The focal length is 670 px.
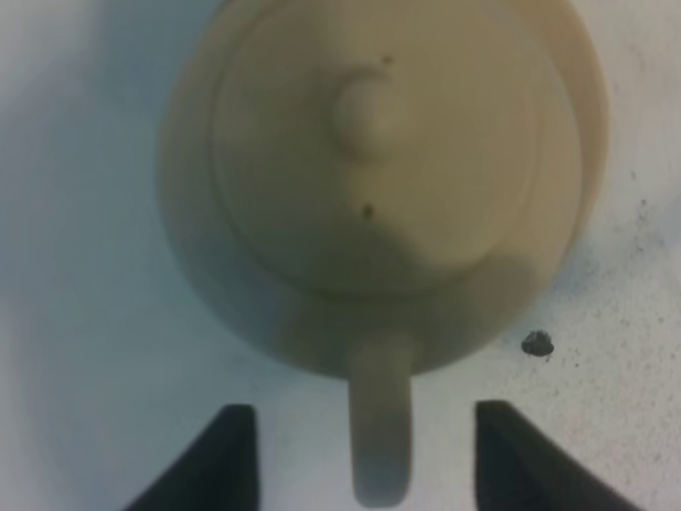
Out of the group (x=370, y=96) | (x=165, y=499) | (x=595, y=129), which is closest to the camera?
(x=165, y=499)

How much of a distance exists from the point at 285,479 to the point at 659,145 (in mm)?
147

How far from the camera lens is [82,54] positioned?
7.99 inches

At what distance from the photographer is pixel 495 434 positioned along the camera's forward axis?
0.339 feet

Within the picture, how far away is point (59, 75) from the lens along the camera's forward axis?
0.668ft

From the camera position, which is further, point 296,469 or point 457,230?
point 296,469

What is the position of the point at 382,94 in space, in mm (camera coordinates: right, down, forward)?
(8, -31, 131)

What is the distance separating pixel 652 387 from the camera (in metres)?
0.192

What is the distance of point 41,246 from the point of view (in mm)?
206

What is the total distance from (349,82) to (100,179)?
4.09 inches

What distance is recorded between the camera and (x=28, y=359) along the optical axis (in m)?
0.208

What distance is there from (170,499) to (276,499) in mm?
124

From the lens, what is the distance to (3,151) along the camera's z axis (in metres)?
0.205

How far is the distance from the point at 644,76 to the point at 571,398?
3.70 inches

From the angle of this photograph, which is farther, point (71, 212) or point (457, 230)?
point (71, 212)

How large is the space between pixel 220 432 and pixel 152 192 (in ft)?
0.378

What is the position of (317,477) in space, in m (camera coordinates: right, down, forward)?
(-0.007, 0.067, 0.204)

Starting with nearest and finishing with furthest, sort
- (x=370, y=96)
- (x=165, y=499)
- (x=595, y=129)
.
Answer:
(x=165, y=499) < (x=370, y=96) < (x=595, y=129)

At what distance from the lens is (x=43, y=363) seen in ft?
0.681

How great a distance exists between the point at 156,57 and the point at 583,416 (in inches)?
6.43

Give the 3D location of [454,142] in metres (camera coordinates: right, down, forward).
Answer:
(0.022, -0.022, 0.132)

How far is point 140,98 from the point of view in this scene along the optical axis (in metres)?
0.203
